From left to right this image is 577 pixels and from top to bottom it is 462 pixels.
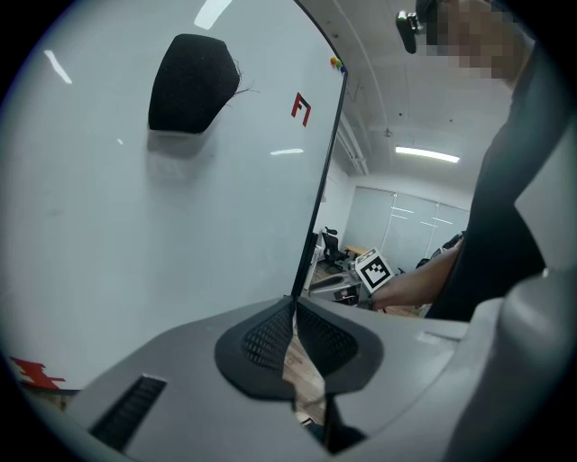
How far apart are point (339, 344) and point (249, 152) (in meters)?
0.226

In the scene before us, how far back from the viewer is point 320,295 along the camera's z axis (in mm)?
301

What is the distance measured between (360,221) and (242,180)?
3.796 m

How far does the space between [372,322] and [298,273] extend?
0.320 m

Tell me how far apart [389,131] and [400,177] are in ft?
5.013

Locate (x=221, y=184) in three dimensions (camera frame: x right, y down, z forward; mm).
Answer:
(-89, -59, 161)

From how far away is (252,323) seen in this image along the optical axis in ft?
0.219

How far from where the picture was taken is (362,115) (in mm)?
1928

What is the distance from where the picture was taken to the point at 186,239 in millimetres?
144

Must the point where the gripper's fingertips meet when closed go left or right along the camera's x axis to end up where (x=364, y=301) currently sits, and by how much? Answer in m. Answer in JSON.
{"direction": "right", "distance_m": 0.159}

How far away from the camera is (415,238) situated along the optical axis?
255.1 cm

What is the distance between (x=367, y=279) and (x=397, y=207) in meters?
3.631

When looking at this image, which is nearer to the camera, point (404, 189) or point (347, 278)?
point (347, 278)

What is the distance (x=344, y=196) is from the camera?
3.613 meters

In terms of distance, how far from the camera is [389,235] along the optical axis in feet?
9.664

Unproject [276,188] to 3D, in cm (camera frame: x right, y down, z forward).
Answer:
(-2.4, -7.4, 23.3)

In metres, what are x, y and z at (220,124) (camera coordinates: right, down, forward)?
(-0.086, -0.130, 0.133)

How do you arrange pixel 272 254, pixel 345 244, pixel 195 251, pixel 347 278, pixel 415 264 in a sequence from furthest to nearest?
1. pixel 345 244
2. pixel 415 264
3. pixel 347 278
4. pixel 272 254
5. pixel 195 251

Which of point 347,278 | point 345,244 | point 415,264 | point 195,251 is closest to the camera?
point 195,251

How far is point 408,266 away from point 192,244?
393.8 cm

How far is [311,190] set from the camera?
31.7 cm

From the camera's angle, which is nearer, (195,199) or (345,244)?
(195,199)

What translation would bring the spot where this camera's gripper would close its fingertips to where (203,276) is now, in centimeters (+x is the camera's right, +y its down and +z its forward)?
(-13.3, 1.4, 6.2)

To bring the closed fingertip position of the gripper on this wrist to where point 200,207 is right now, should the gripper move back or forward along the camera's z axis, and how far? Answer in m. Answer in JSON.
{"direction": "forward", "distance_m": 0.039}

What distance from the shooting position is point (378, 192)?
3.128 meters

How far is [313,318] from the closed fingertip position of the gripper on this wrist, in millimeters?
30

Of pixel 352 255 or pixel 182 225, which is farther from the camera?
pixel 352 255
